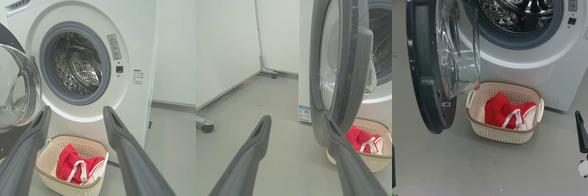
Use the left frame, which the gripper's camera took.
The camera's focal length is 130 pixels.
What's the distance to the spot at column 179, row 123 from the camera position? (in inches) approximately 37.8 in
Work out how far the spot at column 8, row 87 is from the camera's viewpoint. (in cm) approximately 34.5 cm
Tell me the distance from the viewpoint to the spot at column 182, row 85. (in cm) approximately 99.7 cm
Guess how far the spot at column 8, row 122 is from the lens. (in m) approximately 0.335 m
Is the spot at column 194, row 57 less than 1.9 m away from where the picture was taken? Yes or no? yes
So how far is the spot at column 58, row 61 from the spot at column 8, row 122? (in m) approximately 0.356 m
